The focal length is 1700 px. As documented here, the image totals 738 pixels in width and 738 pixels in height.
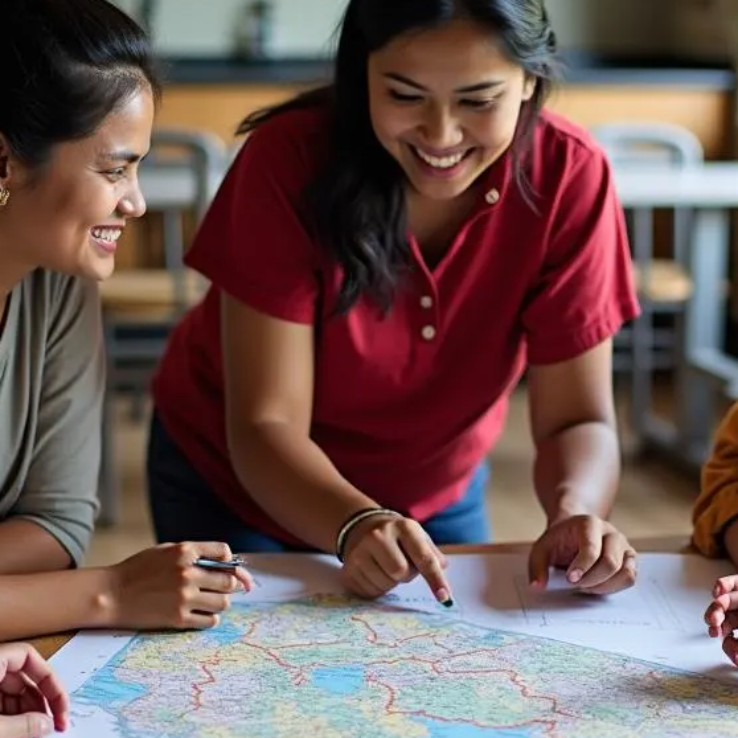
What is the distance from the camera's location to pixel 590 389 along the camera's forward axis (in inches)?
80.8

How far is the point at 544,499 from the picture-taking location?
1.97m

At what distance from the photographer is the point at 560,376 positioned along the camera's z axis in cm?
206

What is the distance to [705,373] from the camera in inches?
189

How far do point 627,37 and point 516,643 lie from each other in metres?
5.30

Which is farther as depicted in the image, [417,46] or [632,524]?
[632,524]

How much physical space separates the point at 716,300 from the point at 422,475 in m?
2.89

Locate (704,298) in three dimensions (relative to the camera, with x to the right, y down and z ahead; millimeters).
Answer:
(957, -202, 4832)

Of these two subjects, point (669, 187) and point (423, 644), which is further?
point (669, 187)

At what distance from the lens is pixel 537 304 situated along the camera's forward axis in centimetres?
204

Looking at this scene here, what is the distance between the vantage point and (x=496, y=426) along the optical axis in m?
2.21

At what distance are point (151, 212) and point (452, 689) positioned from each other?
400cm

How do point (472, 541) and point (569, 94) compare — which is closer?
point (472, 541)

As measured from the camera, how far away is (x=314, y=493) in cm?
185

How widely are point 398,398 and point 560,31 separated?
4.69 m

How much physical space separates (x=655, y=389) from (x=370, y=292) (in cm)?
424

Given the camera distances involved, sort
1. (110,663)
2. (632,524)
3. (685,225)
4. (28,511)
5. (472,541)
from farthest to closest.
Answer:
1. (685,225)
2. (632,524)
3. (472,541)
4. (28,511)
5. (110,663)

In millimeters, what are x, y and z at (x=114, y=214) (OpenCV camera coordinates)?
(-257, -155, 1745)

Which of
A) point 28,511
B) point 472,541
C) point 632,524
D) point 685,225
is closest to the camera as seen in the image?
point 28,511

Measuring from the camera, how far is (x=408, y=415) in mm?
2078

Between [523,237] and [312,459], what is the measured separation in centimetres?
38

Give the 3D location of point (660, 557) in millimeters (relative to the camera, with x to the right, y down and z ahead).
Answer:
(316, 204, 1826)

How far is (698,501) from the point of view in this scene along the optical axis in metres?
1.91
